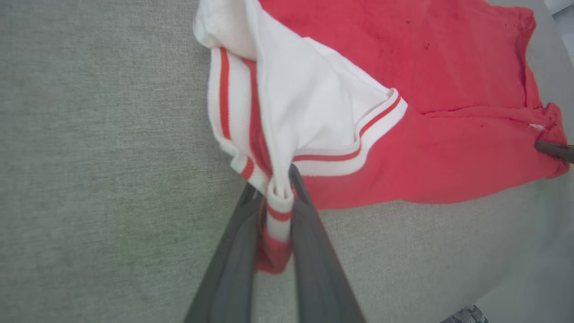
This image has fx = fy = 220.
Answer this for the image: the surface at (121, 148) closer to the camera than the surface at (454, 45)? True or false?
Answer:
true
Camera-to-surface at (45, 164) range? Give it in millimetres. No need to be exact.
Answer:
The surface at (45, 164) lies at roughly 108 millimeters from the camera.
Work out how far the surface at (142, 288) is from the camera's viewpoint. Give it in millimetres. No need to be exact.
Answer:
Relative to the camera, the surface at (142, 288) sits at a depth of 116 millimeters.
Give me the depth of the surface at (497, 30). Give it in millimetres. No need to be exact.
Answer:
The scene depth at the surface at (497, 30) is 262 millimeters.
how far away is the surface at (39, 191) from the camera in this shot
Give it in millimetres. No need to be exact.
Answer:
The surface at (39, 191) is at a depth of 106 millimeters.
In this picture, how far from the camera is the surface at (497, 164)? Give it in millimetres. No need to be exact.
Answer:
The z-distance from the camera to the surface at (497, 164) is 215 millimeters.
